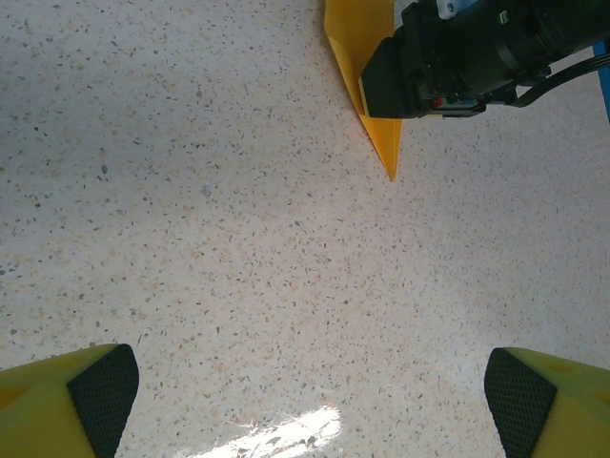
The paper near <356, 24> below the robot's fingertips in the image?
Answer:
No
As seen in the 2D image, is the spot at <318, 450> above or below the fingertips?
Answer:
Below
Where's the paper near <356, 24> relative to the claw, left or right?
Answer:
Right
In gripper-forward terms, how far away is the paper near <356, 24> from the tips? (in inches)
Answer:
12.2 inches
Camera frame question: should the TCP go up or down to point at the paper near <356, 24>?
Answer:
Up
